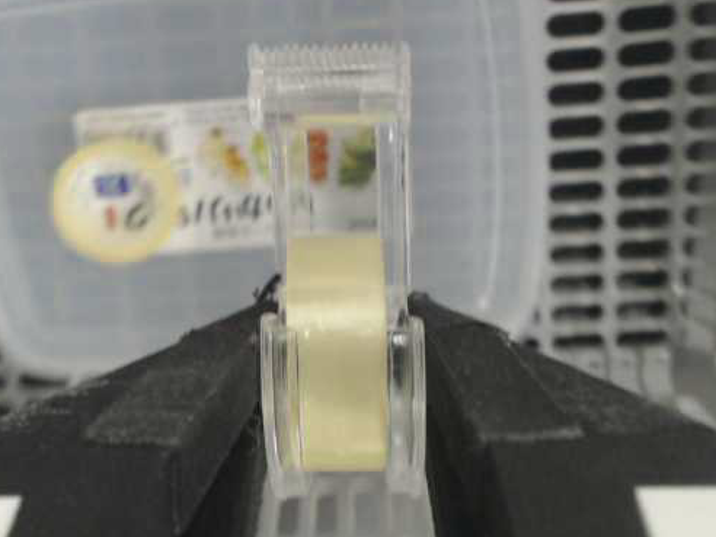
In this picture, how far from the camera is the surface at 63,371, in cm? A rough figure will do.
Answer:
36 centimetres.
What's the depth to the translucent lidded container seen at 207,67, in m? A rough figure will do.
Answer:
Around 0.32 metres.
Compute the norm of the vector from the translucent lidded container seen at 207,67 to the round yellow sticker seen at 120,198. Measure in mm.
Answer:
Just about 55 millimetres.
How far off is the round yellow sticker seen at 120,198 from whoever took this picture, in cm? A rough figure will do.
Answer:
I'd estimate 32 centimetres.
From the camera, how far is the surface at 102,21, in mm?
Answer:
Approximately 317 millimetres.
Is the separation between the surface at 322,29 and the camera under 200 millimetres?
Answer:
Nope
